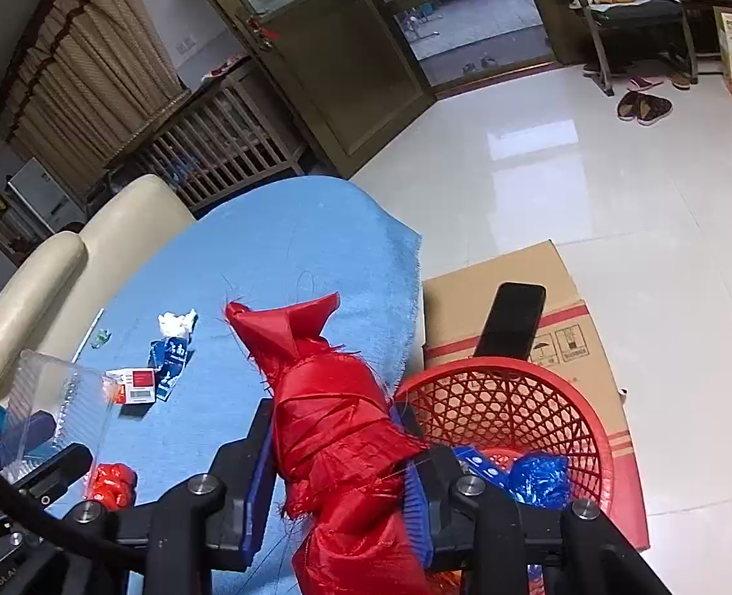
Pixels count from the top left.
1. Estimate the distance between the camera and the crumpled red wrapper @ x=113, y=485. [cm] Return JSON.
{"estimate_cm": 32.8}
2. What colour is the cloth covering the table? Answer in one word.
Blue
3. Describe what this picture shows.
A black gripper holds a crumpled, shiny bundle beside a cloth-covered table, with a basket and a cardboard box nearby in a tiled room with an open door.
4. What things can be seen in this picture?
Gripper, table, chairs, basket, phone, cardboard box, shoes, door, curtain
